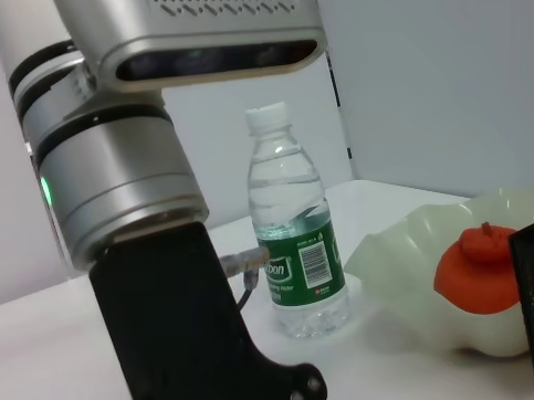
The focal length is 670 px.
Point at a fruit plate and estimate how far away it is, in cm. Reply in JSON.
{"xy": [395, 261], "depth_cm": 53.4}
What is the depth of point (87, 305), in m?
0.696
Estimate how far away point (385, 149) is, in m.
0.908
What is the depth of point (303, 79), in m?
0.953
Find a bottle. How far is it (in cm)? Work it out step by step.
Pixel: (290, 211)
Opposite edges: (263, 107), (320, 334)
Span in pixels = sqrt((320 - 263)^2 + (334 - 107)^2) = 234 px
Physical span ≈ 17.8 cm
Distance = focal length * physical span / span in pixels = 670 * 17.8 / 234 = 51.0 cm
